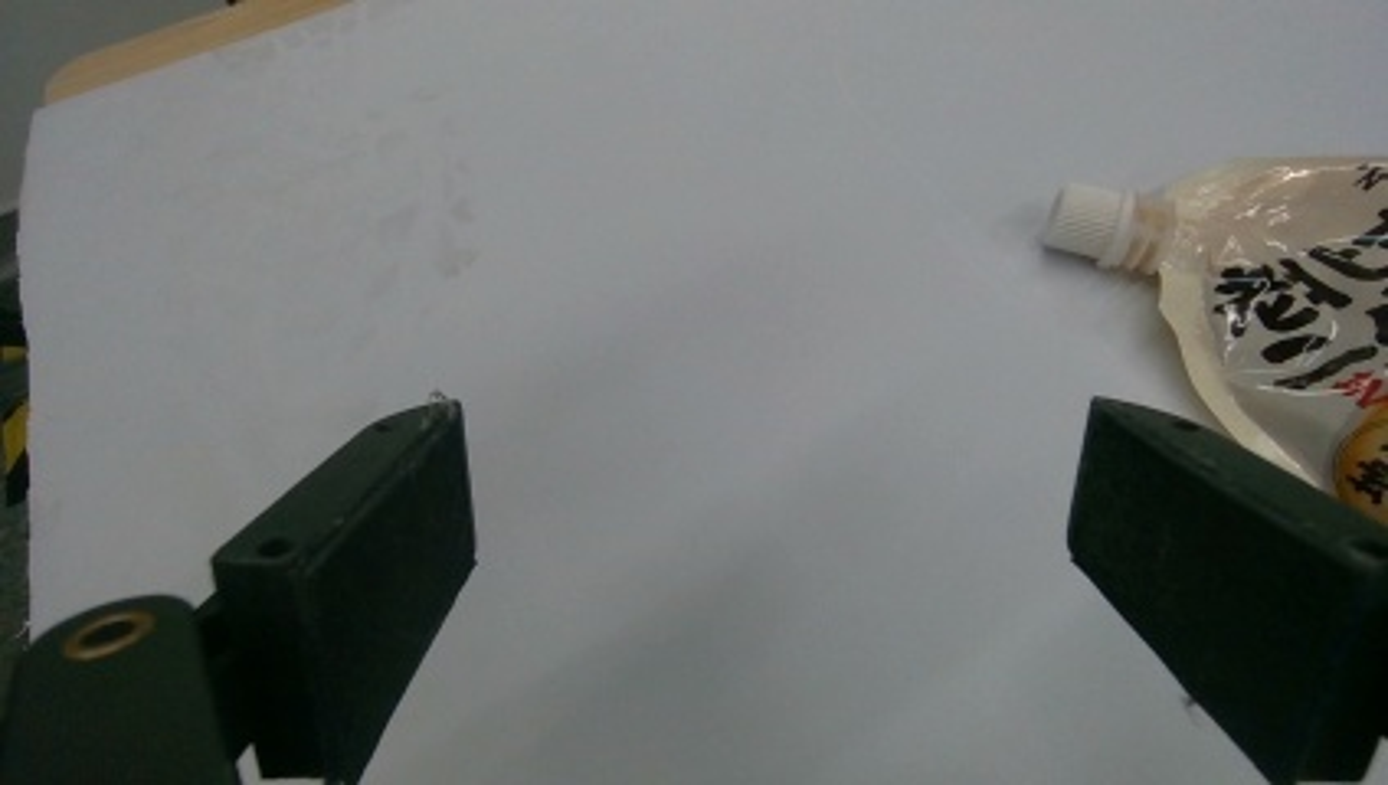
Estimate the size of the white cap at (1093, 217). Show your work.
Actual size: about 1.7 cm
Edges: (1082, 254), (1102, 188)
Size in pixels = sqrt((1102 - 1082)^2 + (254 - 188)^2) = 69 px
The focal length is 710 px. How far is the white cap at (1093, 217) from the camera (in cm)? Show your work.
Depth = focal length * actual size / size in pixels = 710 * 1.7 / 69 = 17.5 cm
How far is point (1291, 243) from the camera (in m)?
0.176
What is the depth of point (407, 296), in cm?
20.6
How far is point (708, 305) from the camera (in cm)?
19.4
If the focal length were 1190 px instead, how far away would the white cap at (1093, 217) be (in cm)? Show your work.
Depth = focal length * actual size / size in pixels = 1190 * 1.7 / 69 = 29.3 cm
